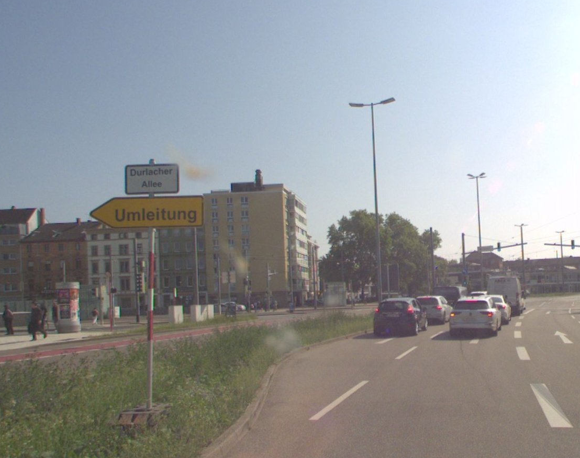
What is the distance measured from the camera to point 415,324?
59.5ft

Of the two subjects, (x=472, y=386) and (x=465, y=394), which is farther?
(x=472, y=386)

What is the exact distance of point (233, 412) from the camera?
19.3ft

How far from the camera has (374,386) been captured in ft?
27.0

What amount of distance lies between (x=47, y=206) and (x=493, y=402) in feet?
18.9

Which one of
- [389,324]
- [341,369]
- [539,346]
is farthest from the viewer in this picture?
[389,324]

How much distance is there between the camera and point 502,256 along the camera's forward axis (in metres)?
44.8

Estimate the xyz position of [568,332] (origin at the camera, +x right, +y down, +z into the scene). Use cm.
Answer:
(1037, 373, 1695)

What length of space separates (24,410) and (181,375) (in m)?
3.12

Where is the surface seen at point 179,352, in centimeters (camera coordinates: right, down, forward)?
(-236, 280, 1224)

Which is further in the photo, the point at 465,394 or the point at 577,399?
the point at 465,394

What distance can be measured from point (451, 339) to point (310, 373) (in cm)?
771

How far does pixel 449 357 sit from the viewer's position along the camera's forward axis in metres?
11.3

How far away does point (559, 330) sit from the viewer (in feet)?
58.3

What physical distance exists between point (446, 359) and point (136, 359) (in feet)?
21.1

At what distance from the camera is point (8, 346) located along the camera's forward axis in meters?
24.4

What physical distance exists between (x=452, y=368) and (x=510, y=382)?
2116mm

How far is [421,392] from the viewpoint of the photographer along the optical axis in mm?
7442

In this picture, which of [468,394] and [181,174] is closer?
[181,174]

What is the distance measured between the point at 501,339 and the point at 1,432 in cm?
1426

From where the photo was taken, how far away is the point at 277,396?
779cm

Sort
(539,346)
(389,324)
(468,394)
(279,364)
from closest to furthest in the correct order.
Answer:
(468,394)
(279,364)
(539,346)
(389,324)

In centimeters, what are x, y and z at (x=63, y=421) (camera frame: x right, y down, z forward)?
(-229, 203, 589)
